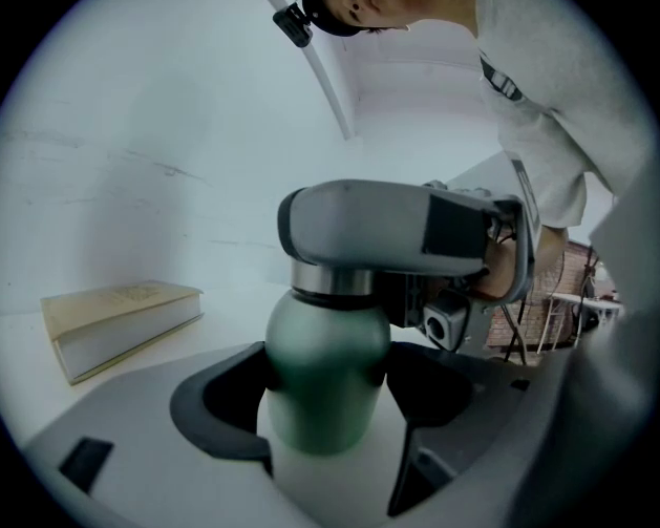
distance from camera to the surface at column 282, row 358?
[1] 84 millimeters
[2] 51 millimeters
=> 1
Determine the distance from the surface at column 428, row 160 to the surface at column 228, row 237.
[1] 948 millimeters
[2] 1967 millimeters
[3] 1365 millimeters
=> 2
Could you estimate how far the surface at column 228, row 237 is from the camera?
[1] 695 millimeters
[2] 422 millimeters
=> 2
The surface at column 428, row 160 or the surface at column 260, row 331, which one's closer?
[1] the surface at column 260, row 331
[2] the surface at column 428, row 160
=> 1
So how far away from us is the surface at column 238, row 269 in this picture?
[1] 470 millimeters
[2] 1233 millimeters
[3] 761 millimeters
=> 1
